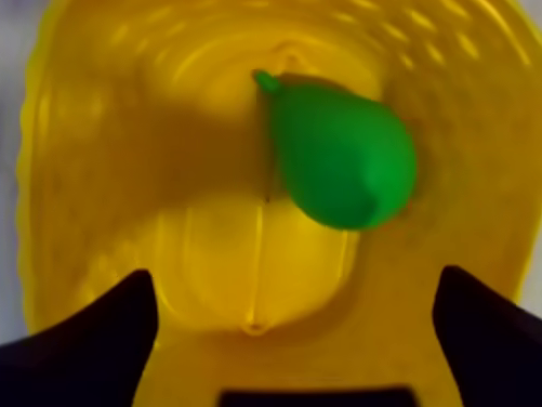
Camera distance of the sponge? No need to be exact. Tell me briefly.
I can't find the sponge in this picture.
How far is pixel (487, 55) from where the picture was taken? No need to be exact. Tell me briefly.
Estimated at 15 cm.
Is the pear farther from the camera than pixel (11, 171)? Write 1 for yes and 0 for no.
0
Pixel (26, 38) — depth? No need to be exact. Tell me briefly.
That's 20 cm.
